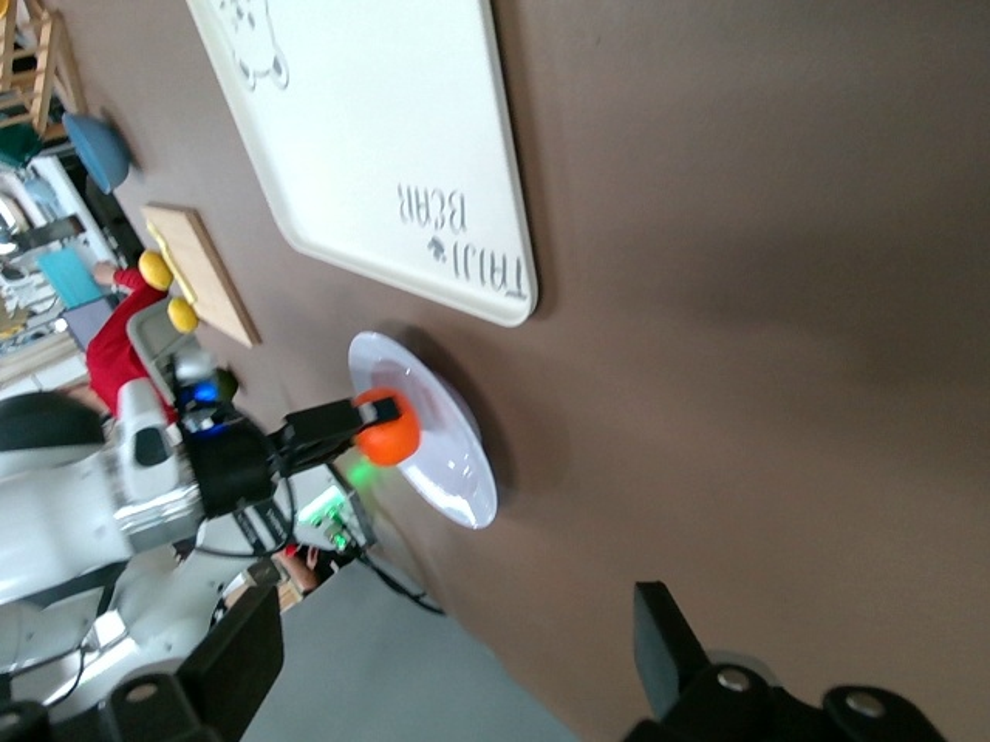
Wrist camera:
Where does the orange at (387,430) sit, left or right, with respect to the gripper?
left
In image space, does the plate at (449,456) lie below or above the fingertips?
above
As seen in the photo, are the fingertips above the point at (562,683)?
yes
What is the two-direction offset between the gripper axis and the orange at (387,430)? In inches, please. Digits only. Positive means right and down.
-3.5, 1.5
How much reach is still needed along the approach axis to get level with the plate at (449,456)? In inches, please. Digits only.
17.3
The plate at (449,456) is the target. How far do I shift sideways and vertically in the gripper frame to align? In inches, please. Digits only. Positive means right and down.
-1.4, 3.0
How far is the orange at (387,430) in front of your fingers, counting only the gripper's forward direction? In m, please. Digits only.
0.392
